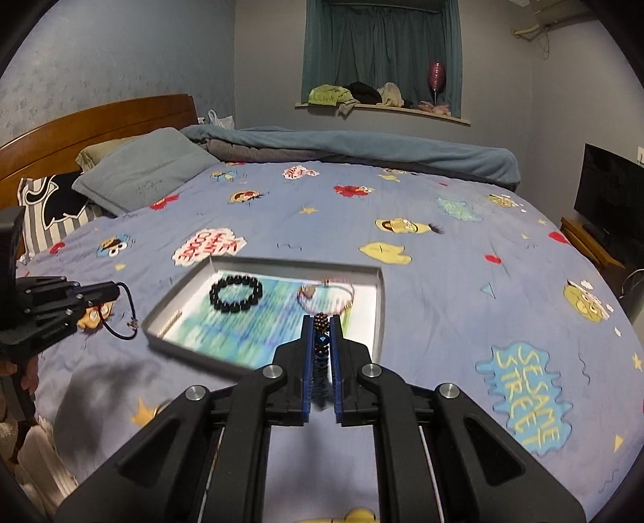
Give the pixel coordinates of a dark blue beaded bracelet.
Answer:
(321,346)

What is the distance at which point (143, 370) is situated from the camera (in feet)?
0.767

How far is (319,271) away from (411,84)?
2.764 meters

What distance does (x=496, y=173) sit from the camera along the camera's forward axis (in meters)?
0.872

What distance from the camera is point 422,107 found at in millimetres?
1936

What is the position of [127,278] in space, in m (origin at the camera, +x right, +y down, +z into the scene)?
(-0.391, 0.030, 0.394)

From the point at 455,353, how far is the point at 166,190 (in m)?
1.009

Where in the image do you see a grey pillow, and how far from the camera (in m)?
[141, 177], 0.759 m

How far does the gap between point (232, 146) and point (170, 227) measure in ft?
2.609

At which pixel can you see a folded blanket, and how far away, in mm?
(362, 149), 1059 mm

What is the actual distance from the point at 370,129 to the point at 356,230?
6.172 ft

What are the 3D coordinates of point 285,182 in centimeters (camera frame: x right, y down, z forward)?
(-12.1, -29.0, 85.0)

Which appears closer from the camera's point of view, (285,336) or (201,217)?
(285,336)

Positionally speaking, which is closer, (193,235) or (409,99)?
(193,235)

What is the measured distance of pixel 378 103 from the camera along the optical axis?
73.79 inches

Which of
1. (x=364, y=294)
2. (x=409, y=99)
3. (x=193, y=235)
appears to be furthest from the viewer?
(x=409, y=99)

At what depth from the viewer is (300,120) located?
205.4 cm

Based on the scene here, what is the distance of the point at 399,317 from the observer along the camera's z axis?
0.308 meters

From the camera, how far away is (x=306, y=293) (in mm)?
359

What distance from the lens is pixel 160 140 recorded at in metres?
0.948
